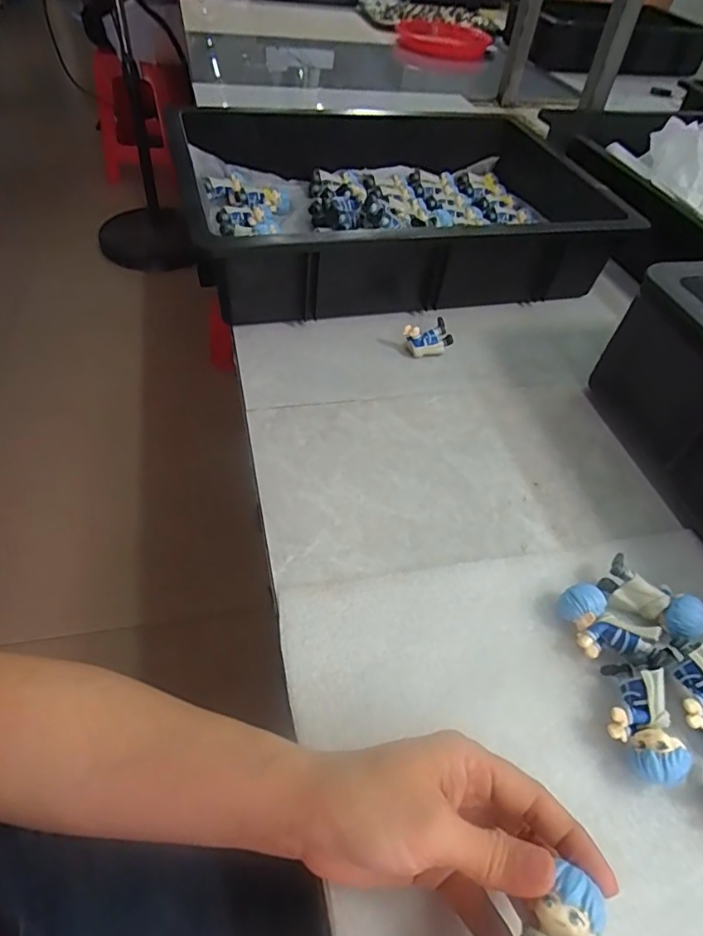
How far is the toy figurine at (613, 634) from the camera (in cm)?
32.6
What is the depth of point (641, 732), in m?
0.28
